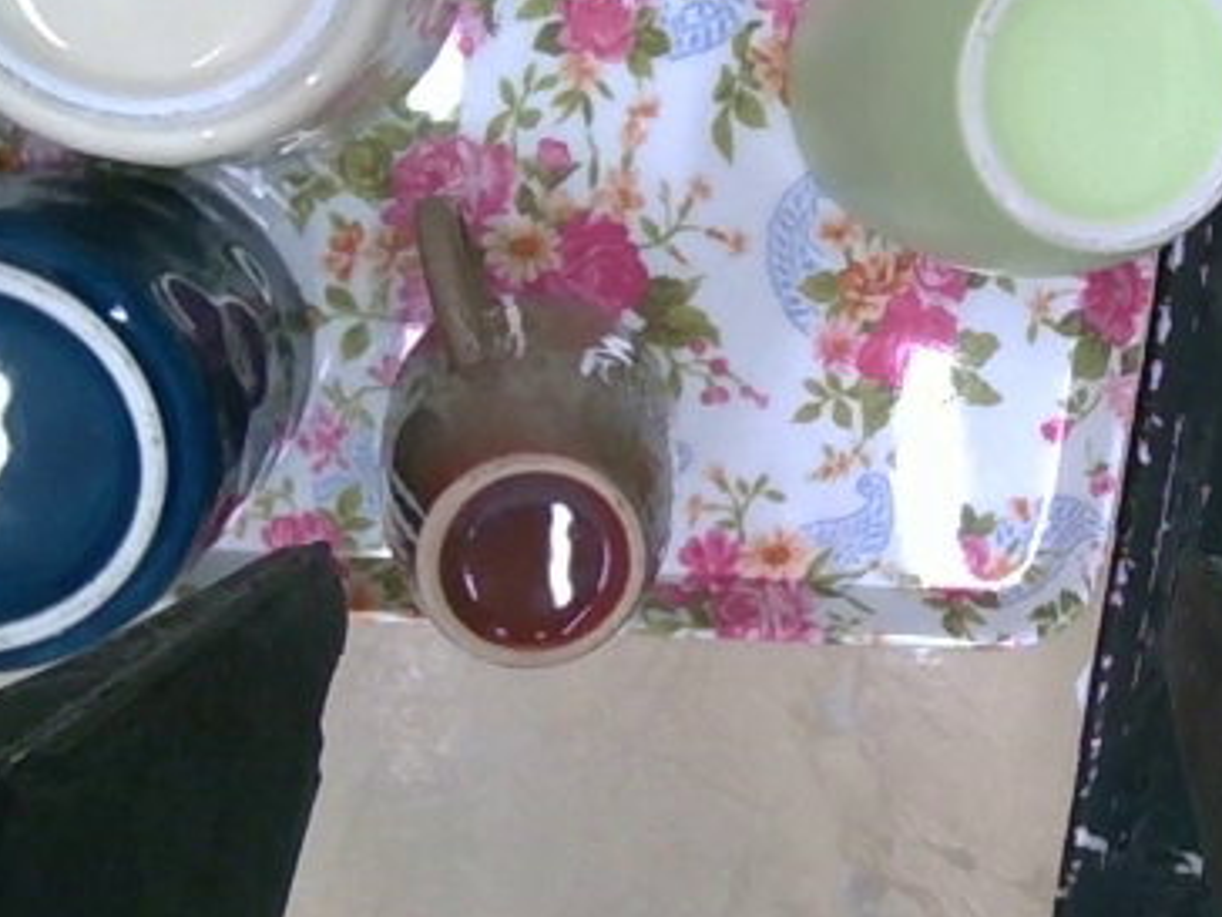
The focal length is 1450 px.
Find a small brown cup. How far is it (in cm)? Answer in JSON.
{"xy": [528, 424], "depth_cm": 26.4}
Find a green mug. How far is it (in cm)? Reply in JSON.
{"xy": [1032, 45], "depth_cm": 24.4}
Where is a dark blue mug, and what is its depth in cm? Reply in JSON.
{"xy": [5, 374], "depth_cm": 23.7}
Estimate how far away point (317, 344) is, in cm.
32.8
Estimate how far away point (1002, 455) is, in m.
0.367
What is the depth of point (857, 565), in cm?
36.6
